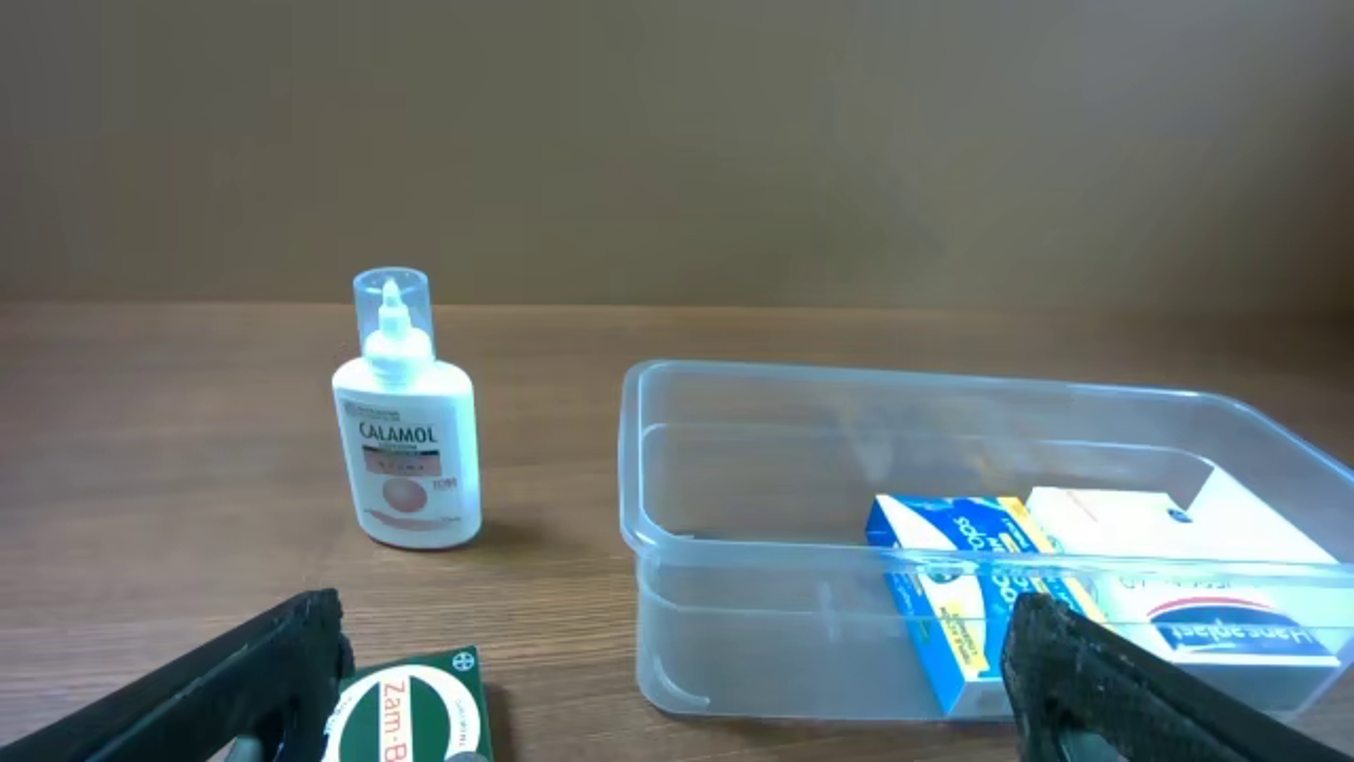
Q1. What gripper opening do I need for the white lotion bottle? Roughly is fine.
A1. about 6cm

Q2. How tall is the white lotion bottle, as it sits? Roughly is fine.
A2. about 14cm

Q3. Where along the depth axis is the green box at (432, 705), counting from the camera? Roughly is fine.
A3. about 24cm

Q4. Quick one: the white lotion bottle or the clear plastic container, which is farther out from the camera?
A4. the clear plastic container

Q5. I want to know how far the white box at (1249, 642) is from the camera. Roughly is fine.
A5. about 28cm

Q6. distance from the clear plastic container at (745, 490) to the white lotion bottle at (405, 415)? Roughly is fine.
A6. about 17cm

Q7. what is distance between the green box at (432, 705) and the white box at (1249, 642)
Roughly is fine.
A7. about 32cm

